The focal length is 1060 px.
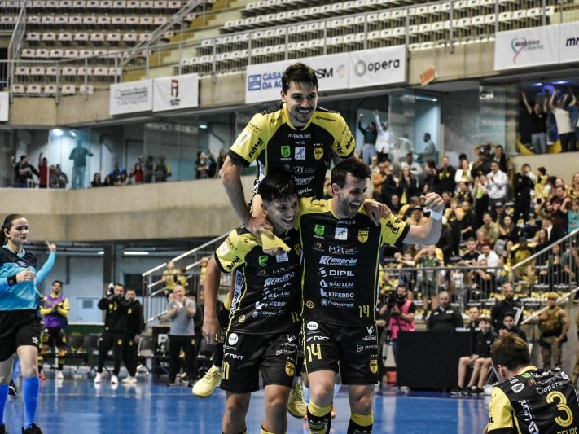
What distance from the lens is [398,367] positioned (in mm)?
21906

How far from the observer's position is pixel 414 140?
1255 inches

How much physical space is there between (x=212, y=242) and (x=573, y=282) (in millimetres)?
11895

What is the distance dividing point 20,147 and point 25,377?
103 ft

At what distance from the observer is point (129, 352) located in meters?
23.0

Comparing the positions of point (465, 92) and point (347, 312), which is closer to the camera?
point (347, 312)

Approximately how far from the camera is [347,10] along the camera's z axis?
115 feet

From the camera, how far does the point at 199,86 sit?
35.9 metres

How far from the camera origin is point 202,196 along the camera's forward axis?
119 feet

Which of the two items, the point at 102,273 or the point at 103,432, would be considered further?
the point at 102,273

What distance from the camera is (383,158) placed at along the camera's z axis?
99.0 ft

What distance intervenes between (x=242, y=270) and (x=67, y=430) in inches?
211

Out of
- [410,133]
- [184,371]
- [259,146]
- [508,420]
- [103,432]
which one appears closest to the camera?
[508,420]

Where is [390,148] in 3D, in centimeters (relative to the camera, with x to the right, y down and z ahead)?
(294, -199, 3099)

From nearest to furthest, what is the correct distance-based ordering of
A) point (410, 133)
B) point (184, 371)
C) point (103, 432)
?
1. point (103, 432)
2. point (184, 371)
3. point (410, 133)

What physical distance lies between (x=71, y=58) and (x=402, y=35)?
46.4ft

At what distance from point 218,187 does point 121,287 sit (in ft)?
41.7

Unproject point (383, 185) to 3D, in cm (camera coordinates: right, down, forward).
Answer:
(244, -83, 2770)

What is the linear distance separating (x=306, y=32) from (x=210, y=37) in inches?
170

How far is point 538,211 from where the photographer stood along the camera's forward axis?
1005 inches

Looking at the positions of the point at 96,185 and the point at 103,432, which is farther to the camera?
the point at 96,185

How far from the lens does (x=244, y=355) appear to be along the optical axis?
27.0 feet

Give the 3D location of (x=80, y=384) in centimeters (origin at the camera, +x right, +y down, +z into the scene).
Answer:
(-442, 354, 2242)
